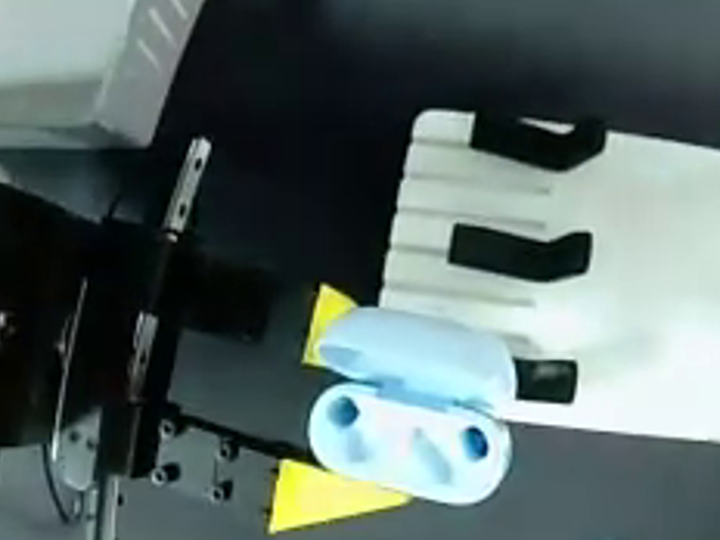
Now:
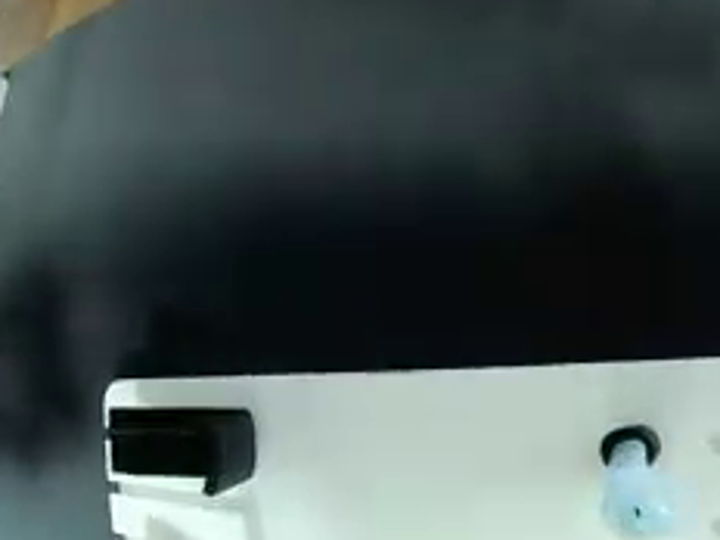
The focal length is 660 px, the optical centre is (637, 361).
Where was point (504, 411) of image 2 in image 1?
[715, 165]
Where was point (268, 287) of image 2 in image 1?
[574, 87]
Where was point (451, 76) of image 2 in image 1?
[690, 25]
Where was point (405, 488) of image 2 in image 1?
[660, 190]
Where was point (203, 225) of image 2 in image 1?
[522, 43]
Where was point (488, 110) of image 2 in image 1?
[709, 46]
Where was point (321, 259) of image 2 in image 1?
[613, 82]
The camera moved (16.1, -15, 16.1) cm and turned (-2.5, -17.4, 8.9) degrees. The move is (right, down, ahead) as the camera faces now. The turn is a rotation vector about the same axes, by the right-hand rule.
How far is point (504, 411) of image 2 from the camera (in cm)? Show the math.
Same point in image 1: (715, 165)
Lens distortion: small
Corrected for the turn = (715, 165) rotated by (2.5, 17.4, -8.9) degrees = (896, 89)
Shift in x = 896 − 504 = 392 px
Pixels from centre = 896 − 637 = 259 px
Depth = (focal length × move right − pixels from centre × move ahead) / shift = (660 × 16.1 − 259 × 16.1) / 392 = (10626 − 4169.9) / 392 = 6456.1 / 392 = 16.5 cm
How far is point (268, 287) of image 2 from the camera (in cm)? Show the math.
Same point in image 1: (574, 87)
Lens distortion: too large to triangulate
Depth ≈ 18.3 cm
